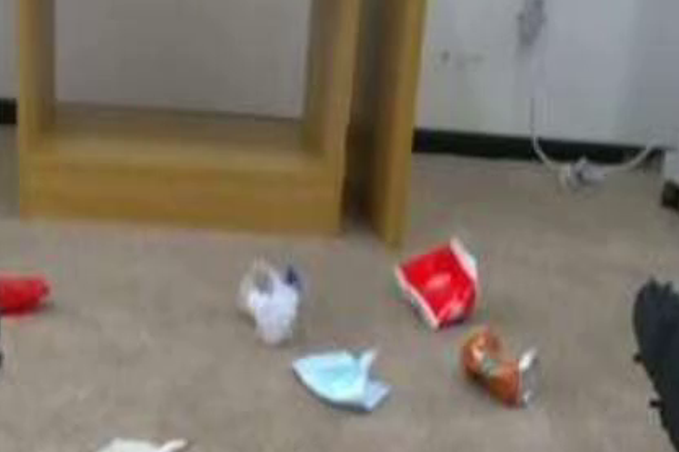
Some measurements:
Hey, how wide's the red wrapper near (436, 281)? about 10.9 centimeters
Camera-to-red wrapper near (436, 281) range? about 119.8 centimeters
